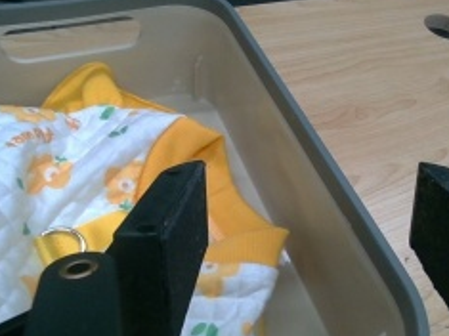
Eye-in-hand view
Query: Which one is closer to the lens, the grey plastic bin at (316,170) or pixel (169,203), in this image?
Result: pixel (169,203)
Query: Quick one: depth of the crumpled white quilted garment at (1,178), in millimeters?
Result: 200 mm
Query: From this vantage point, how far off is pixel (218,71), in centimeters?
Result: 29.6 cm
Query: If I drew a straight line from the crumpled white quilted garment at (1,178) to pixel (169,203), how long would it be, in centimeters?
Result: 14.8 cm
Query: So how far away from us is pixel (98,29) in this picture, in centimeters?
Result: 28.3 cm
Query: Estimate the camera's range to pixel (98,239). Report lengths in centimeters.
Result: 22.2 cm
